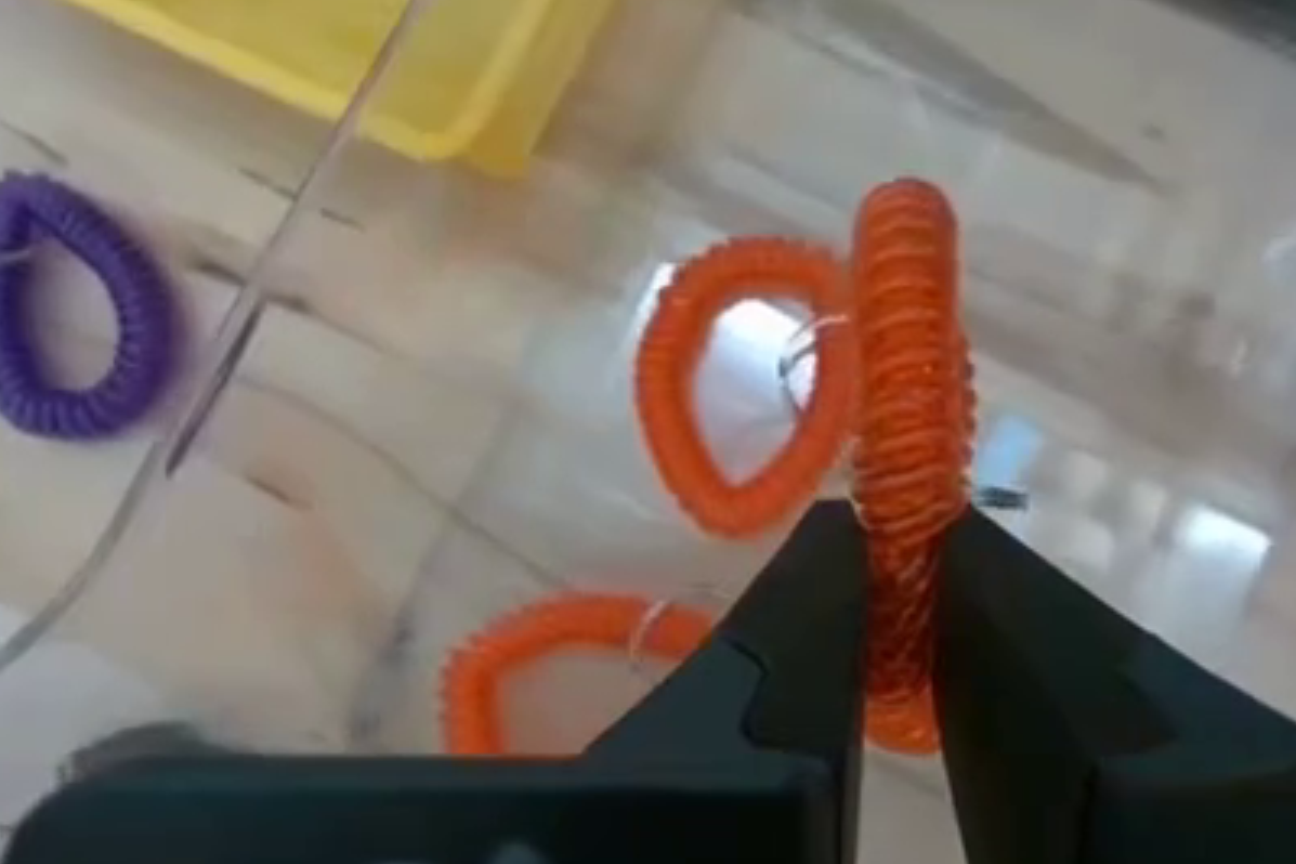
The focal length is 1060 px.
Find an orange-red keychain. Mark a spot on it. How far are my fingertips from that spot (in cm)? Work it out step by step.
Where the fingertips would meet: at (897, 537), depth ≈ 10.9 cm
Orange-red keychain: at (907, 417), depth ≈ 10.2 cm
Forward = object depth - fingertip depth = 10.2 - 10.9 = -0.7 cm
Right of the fingertips ≈ 0.0 cm
Down from the fingertips ≈ -1.3 cm
Total distance = sqrt(forward^2 + right^2 + down^2) = sqrt((-0.7)^2 + 0.0^2 + (-1.3)^2) = 1.5 cm
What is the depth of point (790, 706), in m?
0.065
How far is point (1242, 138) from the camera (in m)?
0.217
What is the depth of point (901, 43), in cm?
22.4
